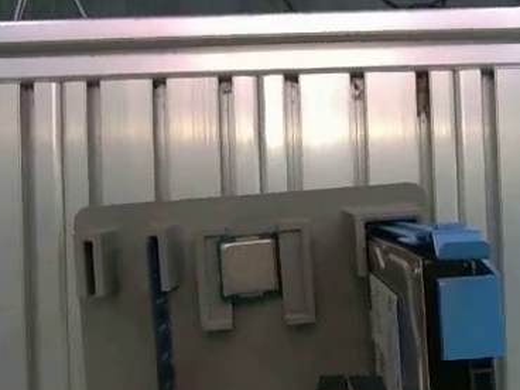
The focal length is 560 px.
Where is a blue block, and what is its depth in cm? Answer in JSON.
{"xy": [468, 314], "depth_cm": 17.9}
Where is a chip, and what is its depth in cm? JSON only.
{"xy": [247, 264], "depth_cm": 31.9}
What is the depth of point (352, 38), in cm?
34.4
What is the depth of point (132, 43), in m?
0.339
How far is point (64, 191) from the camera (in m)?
0.337
